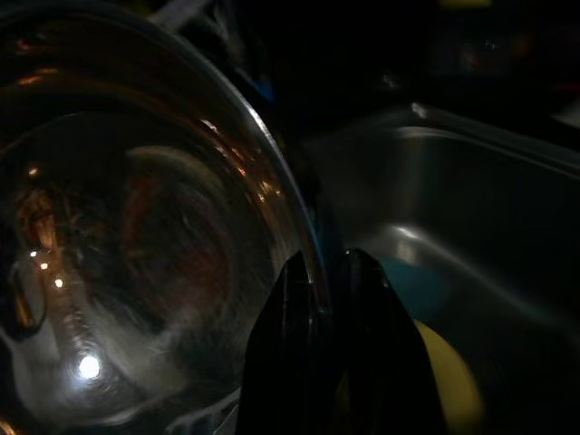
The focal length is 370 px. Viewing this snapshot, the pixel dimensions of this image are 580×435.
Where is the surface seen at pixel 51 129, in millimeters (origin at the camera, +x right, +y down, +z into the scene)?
(-91, -33, 137)

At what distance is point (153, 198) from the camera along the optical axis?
0.134 m

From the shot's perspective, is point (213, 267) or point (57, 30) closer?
point (57, 30)

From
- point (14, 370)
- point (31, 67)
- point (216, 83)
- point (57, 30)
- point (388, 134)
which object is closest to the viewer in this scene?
point (216, 83)

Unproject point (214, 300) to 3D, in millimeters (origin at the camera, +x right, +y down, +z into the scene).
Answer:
(-29, 30, 134)

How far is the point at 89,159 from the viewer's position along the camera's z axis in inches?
5.43

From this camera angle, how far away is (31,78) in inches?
4.72

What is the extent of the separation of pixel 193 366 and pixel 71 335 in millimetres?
59

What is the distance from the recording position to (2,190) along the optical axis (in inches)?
5.74

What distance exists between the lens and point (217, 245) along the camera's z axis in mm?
130

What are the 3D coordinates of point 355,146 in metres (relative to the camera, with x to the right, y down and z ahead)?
(0.081, -0.091, 0.482)

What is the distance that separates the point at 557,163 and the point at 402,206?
7.75 inches

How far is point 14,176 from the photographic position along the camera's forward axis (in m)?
0.144

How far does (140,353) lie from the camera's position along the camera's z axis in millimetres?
145

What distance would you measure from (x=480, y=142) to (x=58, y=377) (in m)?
0.479

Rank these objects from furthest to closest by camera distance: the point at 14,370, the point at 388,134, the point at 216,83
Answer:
the point at 388,134, the point at 14,370, the point at 216,83

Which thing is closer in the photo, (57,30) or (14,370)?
(57,30)

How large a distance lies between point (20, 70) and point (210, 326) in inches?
4.13

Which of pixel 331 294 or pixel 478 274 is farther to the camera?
pixel 478 274

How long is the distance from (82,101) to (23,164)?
40 millimetres

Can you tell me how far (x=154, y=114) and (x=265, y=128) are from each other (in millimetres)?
62

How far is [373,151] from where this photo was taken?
0.493 m

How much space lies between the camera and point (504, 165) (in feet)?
1.440
